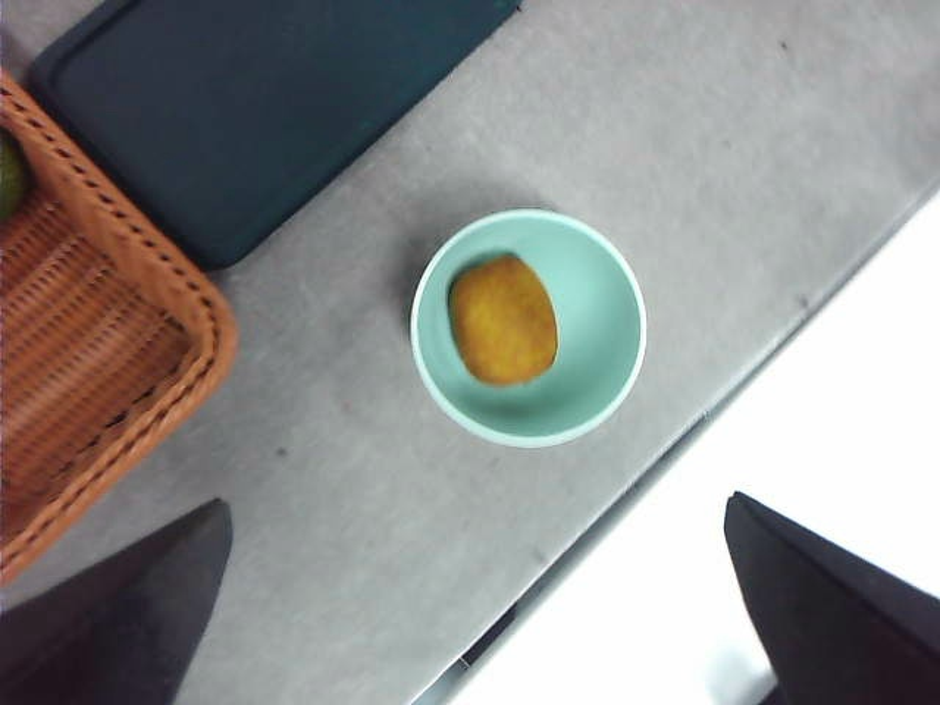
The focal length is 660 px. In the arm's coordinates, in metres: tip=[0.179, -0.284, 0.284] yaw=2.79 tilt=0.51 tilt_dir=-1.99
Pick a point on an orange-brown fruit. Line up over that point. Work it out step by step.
Orange-brown fruit: at (503, 317)
Going straight down, the gripper lands at: (469, 471)
Offset right in the picture ≈ 0.018 m
Offset up in the picture ≈ 0.080 m
Picture right, in the arm's axes = (cos(yaw), sin(yaw)) = (cos(2.79), sin(2.79)) = (-0.939, 0.344)
Picture up, in the arm's axes = (-sin(yaw), cos(yaw)) = (-0.344, -0.939)
Move = offset right × picture right + offset up × picture up = 0.018 × (-0.939, 0.344) + 0.080 × (-0.344, -0.939) = (-0.044, -0.069) m
Goal = tip + move = (0.179, -0.284) + (-0.044, -0.069) = (0.135, -0.353) m
Length of the move = √((-0.044)² + (-0.069)²) = 0.082 m
Lined up before the move (within 0.02 m)? 0.082 ≥ 0.02, so no
